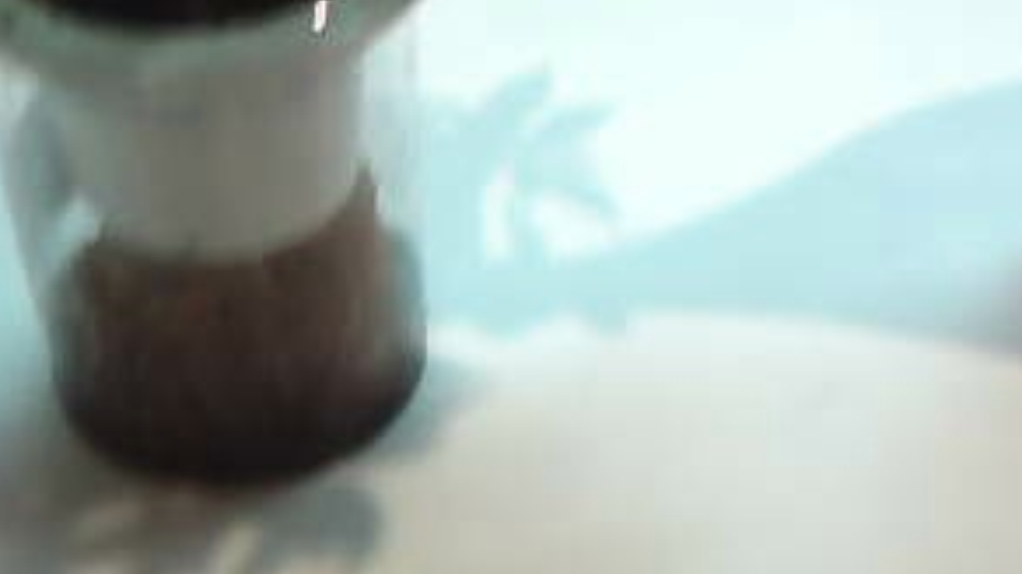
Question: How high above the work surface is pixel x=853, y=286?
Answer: 0mm.

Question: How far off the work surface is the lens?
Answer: 317mm.

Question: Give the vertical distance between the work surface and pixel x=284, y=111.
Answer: 110mm.

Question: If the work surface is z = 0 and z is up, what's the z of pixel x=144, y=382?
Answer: 32mm.

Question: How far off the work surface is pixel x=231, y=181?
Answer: 93mm.

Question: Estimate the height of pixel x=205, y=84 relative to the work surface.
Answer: 125mm.

